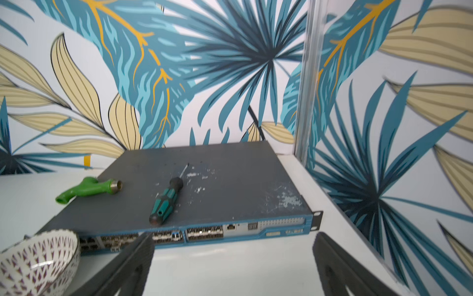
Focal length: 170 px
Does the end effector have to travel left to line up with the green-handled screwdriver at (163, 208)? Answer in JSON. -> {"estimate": true}
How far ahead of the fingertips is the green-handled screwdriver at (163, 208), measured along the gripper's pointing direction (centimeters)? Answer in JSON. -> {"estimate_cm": 13.0}
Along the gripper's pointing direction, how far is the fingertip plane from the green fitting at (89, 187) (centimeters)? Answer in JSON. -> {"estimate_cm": 19.2}
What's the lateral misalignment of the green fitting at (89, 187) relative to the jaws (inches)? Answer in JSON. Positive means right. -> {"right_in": -11.1}
